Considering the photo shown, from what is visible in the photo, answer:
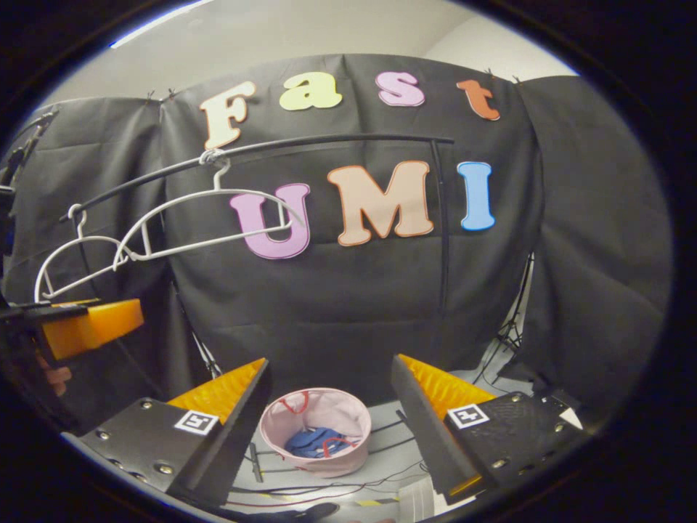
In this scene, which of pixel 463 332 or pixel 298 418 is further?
pixel 463 332

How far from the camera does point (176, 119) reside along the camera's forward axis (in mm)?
608

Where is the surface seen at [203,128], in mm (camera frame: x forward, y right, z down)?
(646, -560, -614)

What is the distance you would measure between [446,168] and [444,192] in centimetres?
36.4

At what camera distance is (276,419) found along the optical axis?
24.40 inches

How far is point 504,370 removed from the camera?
3.215 ft

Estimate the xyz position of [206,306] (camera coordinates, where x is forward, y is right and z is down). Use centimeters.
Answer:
(81.2, -58.2, 21.2)

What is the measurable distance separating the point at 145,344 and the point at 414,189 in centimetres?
125.6

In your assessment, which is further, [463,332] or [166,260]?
[463,332]

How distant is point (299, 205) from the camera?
767 mm

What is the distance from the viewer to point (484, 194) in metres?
0.735

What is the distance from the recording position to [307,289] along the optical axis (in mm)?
848

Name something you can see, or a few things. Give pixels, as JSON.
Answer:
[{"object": "floor", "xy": [326, 490]}]

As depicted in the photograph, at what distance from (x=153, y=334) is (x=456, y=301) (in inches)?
49.34

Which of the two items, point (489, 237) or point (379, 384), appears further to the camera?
point (379, 384)

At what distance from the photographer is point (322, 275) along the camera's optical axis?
84.2 cm

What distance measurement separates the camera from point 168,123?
0.602m

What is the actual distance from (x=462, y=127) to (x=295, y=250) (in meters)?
0.863
